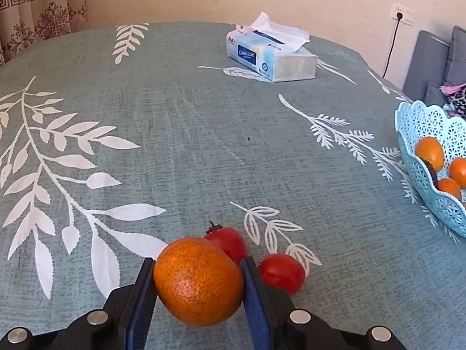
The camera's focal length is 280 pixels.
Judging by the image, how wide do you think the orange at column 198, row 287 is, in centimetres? 3.7 centimeters
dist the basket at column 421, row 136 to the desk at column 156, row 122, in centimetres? 32.2 centimeters
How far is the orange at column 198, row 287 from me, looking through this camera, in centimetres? 9.5 centimeters
